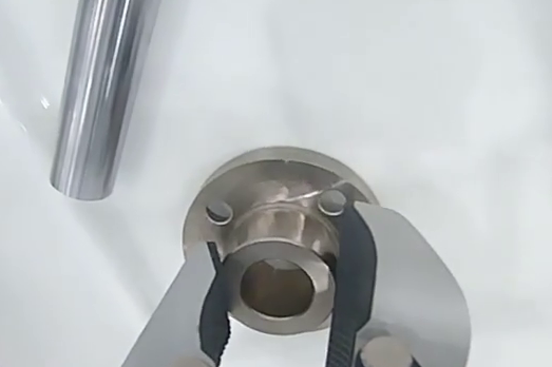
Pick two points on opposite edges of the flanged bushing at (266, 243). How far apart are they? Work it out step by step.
Real size ≈ 5.0 cm
Edge pixels: (237, 317), (304, 150)
Size in the image = √((304 − 237)² + (317 − 150)²) = 180 px
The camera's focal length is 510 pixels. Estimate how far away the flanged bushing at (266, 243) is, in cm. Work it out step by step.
Depth = focal length × real size ÷ size in the image = 510 × 5.0 ÷ 180 = 14.2 cm
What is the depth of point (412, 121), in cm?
14.0
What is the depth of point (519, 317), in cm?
17.2
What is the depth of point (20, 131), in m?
0.143
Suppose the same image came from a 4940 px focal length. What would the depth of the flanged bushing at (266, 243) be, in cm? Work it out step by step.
Depth = focal length × real size ÷ size in the image = 4940 × 5.0 ÷ 180 = 137.2 cm
